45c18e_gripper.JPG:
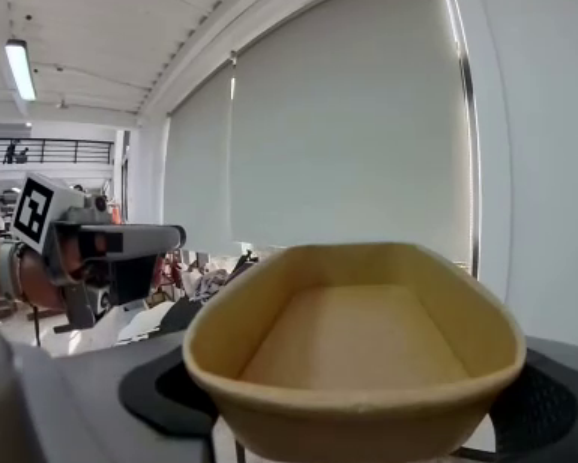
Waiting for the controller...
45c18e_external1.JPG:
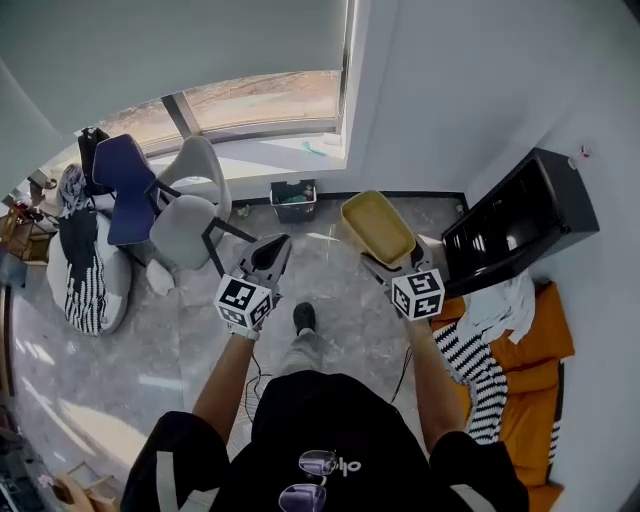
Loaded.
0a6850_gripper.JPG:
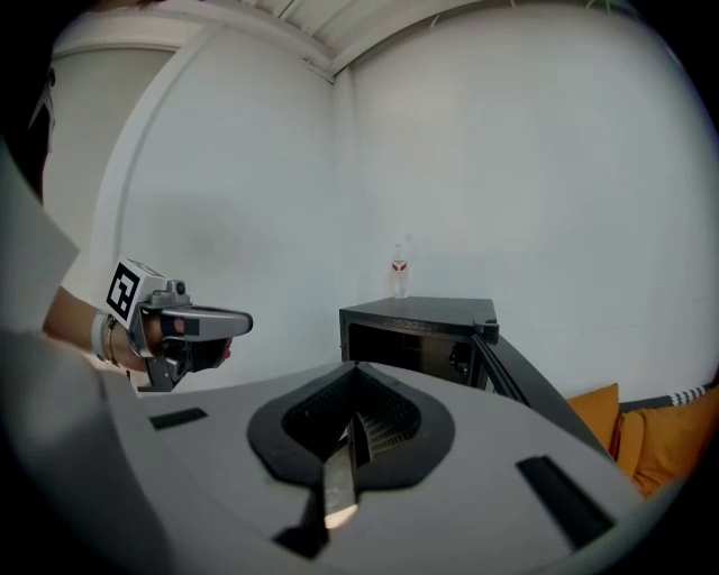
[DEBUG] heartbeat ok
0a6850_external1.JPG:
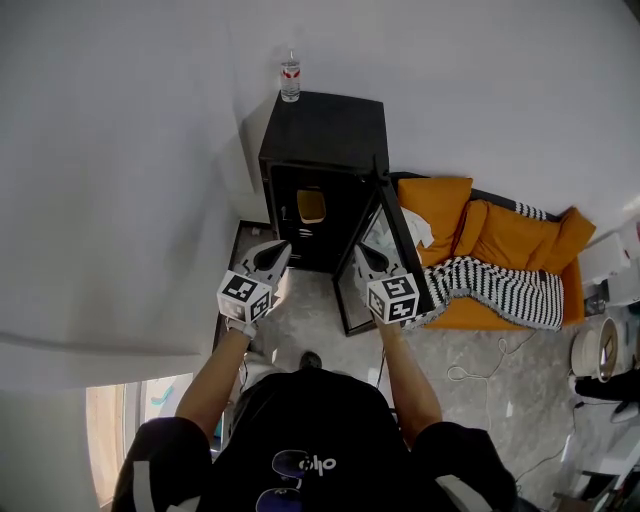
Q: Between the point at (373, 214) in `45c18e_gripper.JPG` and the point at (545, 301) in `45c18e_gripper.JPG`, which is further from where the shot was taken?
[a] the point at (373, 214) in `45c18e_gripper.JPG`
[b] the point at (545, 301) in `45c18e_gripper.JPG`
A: a
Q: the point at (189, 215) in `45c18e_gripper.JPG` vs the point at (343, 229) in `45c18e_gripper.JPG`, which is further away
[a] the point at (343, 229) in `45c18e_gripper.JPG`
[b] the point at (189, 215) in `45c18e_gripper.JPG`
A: b
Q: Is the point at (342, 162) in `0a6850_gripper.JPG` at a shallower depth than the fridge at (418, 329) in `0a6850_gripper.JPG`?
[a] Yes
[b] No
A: b
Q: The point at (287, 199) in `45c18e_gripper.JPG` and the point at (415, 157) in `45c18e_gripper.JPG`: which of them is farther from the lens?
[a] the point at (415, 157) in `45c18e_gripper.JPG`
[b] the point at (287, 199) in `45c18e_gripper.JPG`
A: b
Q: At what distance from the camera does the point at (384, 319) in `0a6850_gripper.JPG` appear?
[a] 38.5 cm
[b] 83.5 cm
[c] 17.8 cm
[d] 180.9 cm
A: a
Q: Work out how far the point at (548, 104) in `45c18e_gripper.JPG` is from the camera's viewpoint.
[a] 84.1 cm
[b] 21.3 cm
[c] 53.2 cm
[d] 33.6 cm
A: d
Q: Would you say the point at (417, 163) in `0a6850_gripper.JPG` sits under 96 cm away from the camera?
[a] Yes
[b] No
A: a
